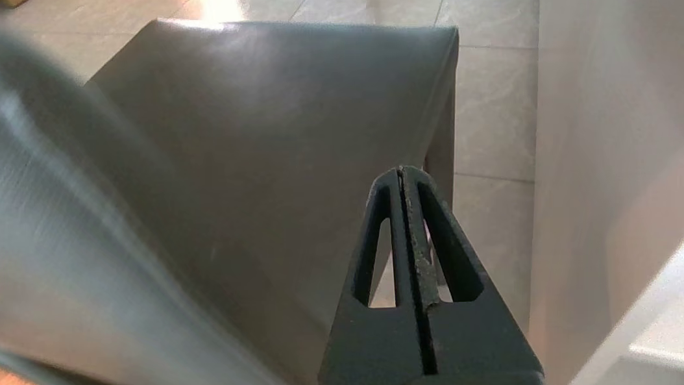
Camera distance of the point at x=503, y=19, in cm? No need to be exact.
roughly 150 centimetres
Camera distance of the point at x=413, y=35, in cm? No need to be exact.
roughly 45 centimetres
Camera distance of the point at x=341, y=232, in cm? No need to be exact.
roughly 32 centimetres
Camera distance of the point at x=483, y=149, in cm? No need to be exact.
roughly 111 centimetres
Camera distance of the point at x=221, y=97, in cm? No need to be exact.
roughly 43 centimetres
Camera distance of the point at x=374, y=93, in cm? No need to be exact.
roughly 40 centimetres
